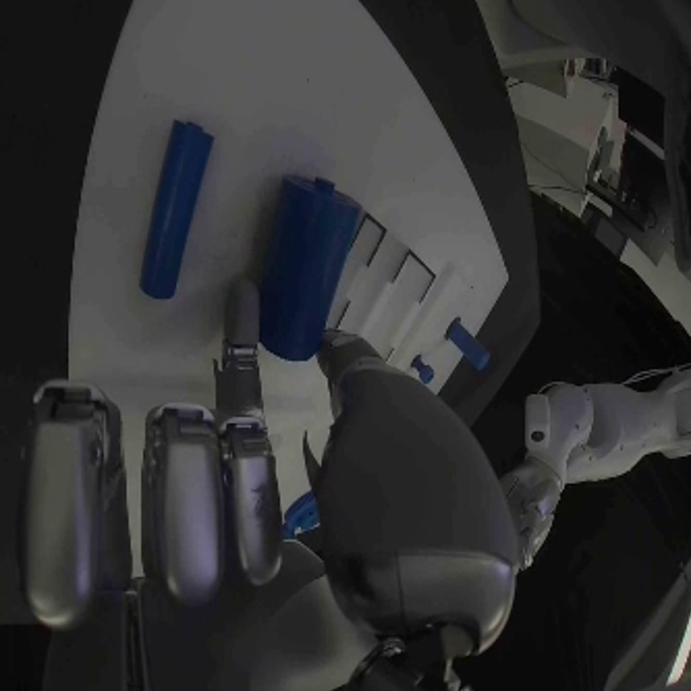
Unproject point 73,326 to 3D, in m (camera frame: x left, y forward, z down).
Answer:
(0.108, 0.077, -0.010)

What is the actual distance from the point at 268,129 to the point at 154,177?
0.153 ft

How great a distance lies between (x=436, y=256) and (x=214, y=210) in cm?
16.4

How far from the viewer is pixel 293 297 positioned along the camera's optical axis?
0.363 ft

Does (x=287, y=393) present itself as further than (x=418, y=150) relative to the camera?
Yes

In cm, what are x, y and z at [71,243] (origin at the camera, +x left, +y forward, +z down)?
(9.8, 6.8, -3.5)

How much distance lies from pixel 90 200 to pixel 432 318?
9.31 inches

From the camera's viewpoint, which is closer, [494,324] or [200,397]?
[200,397]

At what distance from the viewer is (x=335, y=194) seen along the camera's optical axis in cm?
11.0

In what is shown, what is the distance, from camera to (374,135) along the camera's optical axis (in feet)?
0.42

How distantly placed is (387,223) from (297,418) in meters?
0.12

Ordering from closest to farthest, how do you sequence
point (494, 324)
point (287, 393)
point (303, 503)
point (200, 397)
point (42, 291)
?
point (42, 291), point (200, 397), point (287, 393), point (303, 503), point (494, 324)

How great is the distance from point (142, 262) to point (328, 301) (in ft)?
0.26

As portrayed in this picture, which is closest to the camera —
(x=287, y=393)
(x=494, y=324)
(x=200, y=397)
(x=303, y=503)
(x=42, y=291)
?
(x=42, y=291)

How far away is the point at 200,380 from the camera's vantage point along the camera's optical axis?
131mm

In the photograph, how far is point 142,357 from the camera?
0.340 feet

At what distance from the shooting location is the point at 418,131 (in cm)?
14.4

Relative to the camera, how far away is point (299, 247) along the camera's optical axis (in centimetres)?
10.3

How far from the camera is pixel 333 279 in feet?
0.37

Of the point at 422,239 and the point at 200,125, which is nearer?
the point at 200,125

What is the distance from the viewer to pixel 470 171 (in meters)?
0.19

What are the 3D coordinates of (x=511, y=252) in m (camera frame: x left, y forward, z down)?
(-0.203, 0.312, -0.092)

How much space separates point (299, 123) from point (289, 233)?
4.1 centimetres
